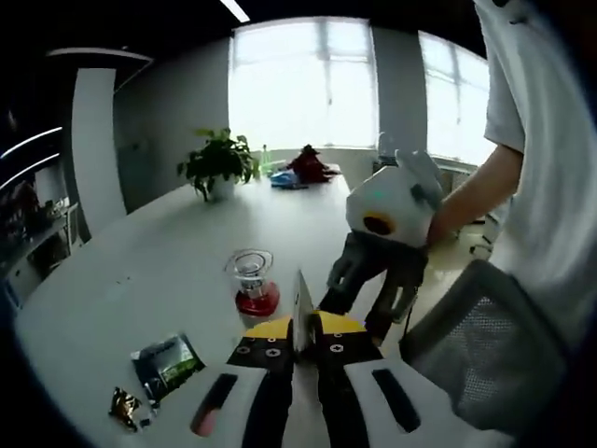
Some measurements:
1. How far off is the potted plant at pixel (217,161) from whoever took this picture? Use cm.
It's roughly 77.9 centimetres from the lens.
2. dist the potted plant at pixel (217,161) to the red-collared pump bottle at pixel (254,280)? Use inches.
30.5 inches
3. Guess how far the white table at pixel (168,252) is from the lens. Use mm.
Roughly 469 millimetres from the viewpoint.
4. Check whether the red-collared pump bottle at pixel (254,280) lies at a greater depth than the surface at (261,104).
no
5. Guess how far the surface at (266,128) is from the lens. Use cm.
The camera is 217.0 centimetres from the surface at (266,128).
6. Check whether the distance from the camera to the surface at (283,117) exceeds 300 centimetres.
no
